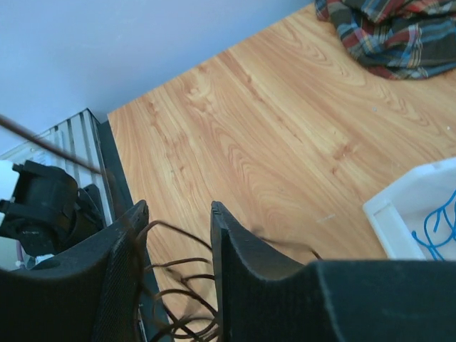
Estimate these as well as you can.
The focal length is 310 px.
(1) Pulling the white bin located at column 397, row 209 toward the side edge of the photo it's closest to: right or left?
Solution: right
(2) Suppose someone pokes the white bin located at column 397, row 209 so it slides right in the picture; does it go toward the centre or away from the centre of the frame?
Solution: away from the centre
